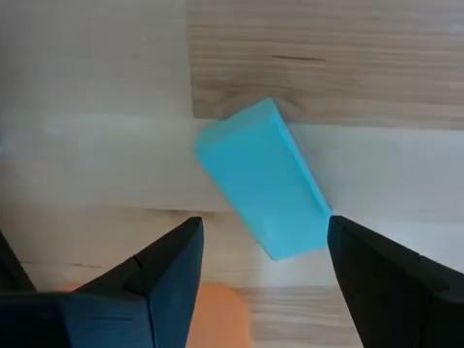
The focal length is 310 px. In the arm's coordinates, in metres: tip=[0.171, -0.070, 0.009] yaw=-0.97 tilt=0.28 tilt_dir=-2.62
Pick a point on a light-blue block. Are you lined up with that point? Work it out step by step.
Light-blue block: at (262, 204)
Spot straight below the gripper: (263, 208)
Offset right in the image ~ -0.001 m
Offset up in the image ~ 0.003 m
Image right, in the arm's axes = (cos(yaw), sin(yaw)) = (cos(-0.97), sin(-0.97)) = (0.565, -0.825)
Image up, in the arm's axes = (-sin(yaw), cos(yaw)) = (0.825, 0.565)
Move = offset right * image right + offset up * image up = -0.001 * (0.565, -0.825) + 0.003 * (0.825, 0.565) = (0.002, 0.003) m
Target = tip + move = (0.171, -0.070) + (0.002, 0.003) = (0.173, -0.067) m
Distance to move = sqrt(0.002**2 + 0.003**2) = 0.004 m
Lined up (within 0.02 m)? 0.004 < 0.02, so yes
